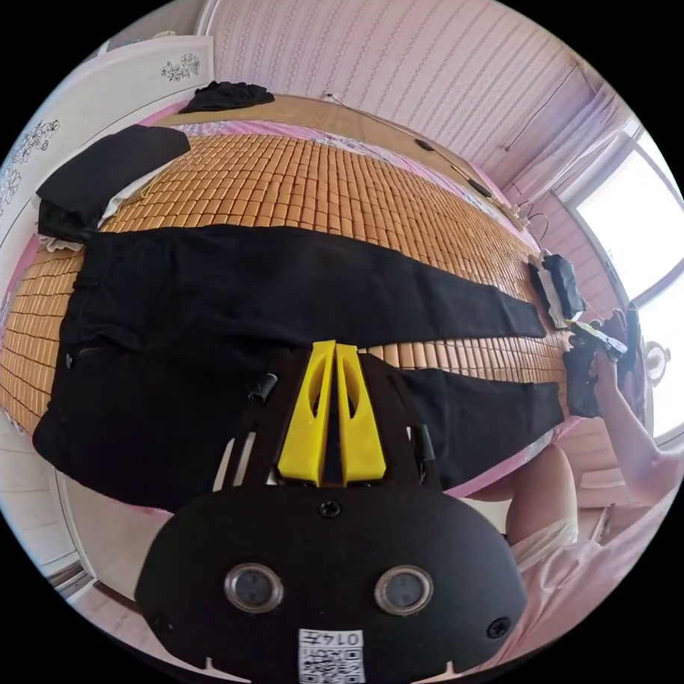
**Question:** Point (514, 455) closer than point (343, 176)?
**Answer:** Yes

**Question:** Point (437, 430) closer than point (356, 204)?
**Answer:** Yes

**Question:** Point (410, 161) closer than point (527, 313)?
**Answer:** No

